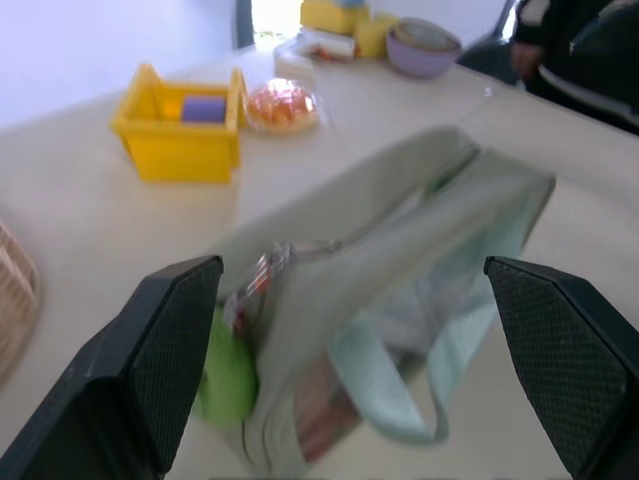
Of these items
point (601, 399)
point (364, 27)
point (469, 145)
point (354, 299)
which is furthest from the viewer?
point (364, 27)

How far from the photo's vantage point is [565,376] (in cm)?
7.0

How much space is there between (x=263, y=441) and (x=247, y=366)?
39 millimetres

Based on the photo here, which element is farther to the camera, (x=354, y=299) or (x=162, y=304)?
(x=354, y=299)

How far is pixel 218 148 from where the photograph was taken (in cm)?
40.3

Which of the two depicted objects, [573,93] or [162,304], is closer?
[162,304]

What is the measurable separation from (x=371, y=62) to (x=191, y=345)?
0.74 meters

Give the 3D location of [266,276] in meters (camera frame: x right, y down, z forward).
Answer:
(-0.022, 0.015, 0.165)

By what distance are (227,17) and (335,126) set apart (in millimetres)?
567

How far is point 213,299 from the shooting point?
0.10 m

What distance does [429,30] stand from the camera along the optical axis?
2.327 feet

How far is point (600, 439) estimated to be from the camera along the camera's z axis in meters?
0.06

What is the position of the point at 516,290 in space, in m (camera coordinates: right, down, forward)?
(0.045, 0.011, 0.090)

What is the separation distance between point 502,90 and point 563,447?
0.84 metres

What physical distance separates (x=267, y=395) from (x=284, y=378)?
0.01 meters

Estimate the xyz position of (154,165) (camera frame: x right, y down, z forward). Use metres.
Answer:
(-0.174, -0.080, 0.413)

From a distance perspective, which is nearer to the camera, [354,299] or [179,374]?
[179,374]

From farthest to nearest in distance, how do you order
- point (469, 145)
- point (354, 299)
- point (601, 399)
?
1. point (469, 145)
2. point (354, 299)
3. point (601, 399)

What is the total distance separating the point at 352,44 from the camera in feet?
2.22

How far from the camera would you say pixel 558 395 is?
71 mm

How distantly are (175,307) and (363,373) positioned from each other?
120 mm

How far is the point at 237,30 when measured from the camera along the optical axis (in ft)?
3.02

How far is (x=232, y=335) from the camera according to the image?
0.529 feet
